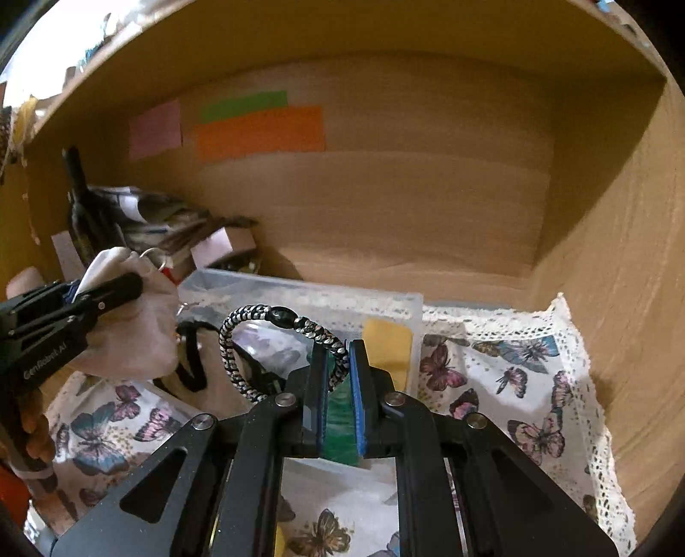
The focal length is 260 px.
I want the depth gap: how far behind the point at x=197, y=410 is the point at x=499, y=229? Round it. It's 17 centimeters deeper.
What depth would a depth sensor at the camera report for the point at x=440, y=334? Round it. Somewhere near 28 centimeters.
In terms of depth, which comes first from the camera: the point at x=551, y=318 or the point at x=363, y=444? Should be the point at x=363, y=444.
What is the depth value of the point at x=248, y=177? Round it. That's 35 centimeters.
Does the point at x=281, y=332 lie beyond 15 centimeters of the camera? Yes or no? Yes.
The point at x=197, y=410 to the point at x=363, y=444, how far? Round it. approx 13 centimeters
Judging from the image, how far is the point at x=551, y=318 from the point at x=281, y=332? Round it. Approximately 34 centimeters.
